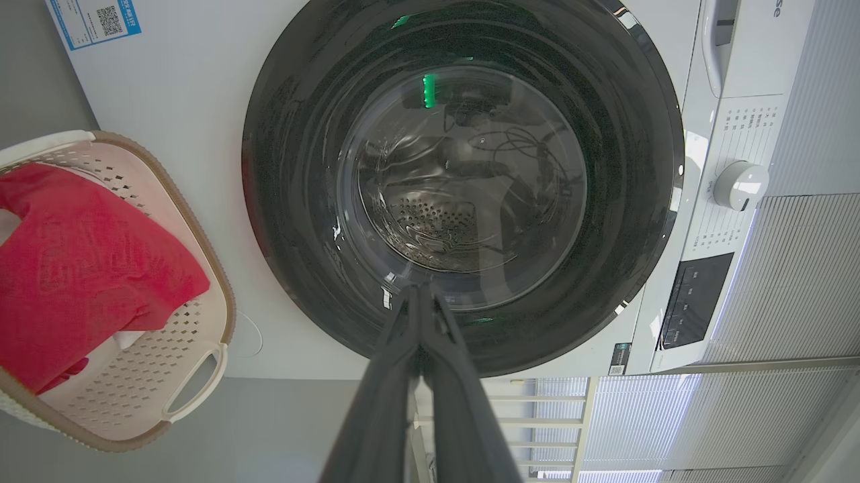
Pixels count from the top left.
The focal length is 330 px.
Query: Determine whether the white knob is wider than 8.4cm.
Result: no
